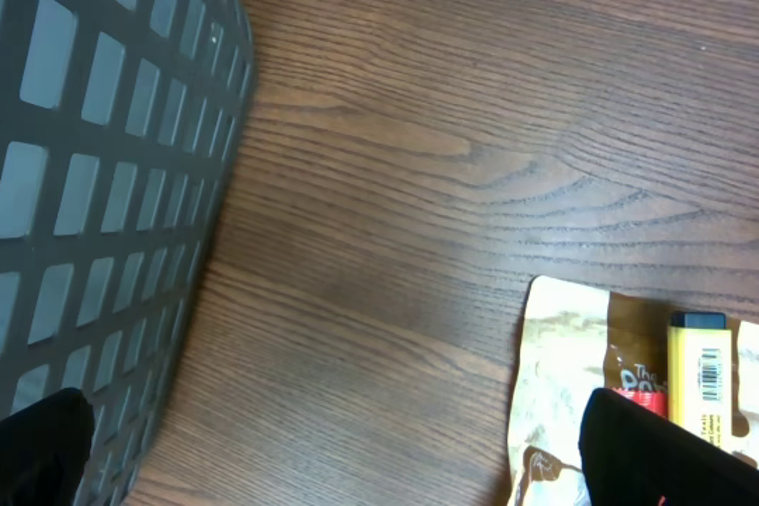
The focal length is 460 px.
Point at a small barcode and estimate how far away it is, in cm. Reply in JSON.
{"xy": [710, 360], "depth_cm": 22.0}
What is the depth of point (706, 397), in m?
0.22
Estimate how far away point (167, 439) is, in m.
0.32
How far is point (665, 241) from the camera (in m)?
0.26
